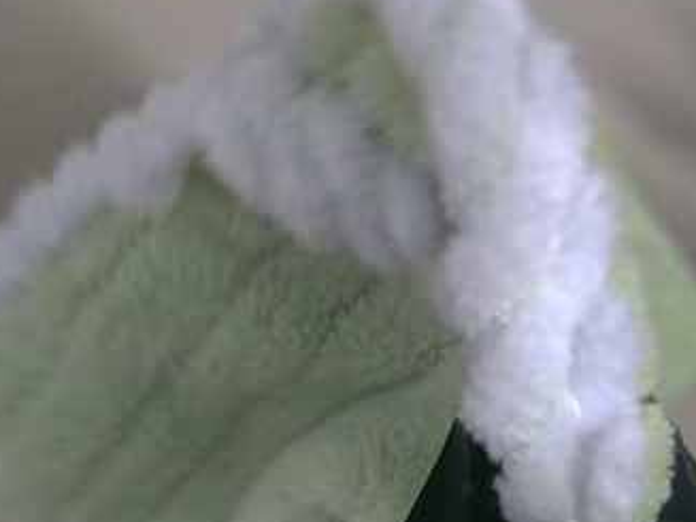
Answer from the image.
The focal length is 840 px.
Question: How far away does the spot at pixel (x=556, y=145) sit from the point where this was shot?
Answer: Around 6.6 cm.

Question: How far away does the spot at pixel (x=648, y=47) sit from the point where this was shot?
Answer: Around 34.1 cm.

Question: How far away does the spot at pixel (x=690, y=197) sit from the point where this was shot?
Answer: Around 30.9 cm.

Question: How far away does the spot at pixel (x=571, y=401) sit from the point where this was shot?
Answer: Around 6.4 cm.

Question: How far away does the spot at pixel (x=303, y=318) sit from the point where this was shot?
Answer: Around 10.6 cm.

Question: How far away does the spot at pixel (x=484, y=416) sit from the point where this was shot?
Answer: Around 6.5 cm.

